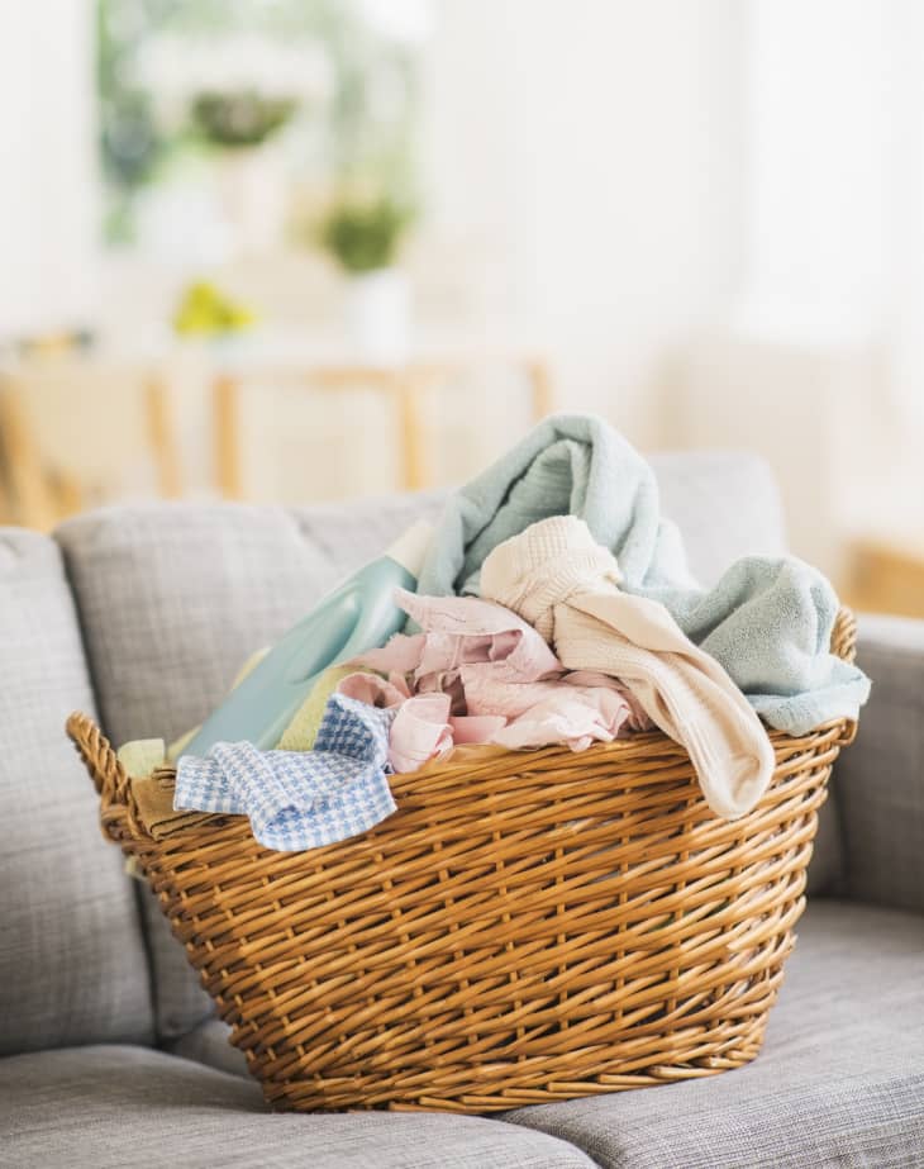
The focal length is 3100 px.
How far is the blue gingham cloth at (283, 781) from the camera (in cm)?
218.3
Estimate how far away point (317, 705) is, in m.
2.352
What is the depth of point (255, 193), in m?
7.813
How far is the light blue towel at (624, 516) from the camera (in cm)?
238.9
